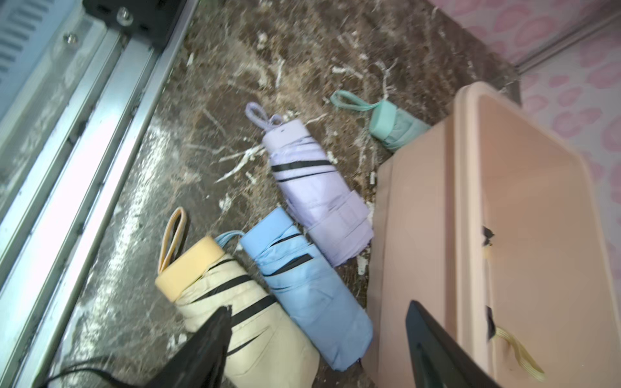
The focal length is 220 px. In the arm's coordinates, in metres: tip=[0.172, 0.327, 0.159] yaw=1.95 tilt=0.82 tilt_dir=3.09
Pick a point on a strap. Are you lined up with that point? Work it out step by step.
Strap: pixel (361, 105)
Where the gripper would land if lowered vertically: (260, 286)
Offset right in the image ≈ 0.134 m
Offset up in the image ≈ 0.225 m
Image right, in the arm's axes = (cos(yaw), sin(yaw)) = (cos(1.95), sin(1.95)) = (-0.370, 0.929)
Image up, in the arm's axes = (-sin(yaw), cos(yaw)) = (-0.929, -0.370)
Move = offset right · image right + offset up · image up = 0.134 · (-0.370, 0.929) + 0.225 · (-0.929, -0.370) = (-0.259, 0.041) m
New position = tip + move = (0.172, 0.327) + (-0.259, 0.041) = (-0.087, 0.368) m
Distance to move = √((-0.259)² + 0.041²) = 0.262 m
Lined up (within 0.02 m)? 0.262 ≥ 0.02, so no
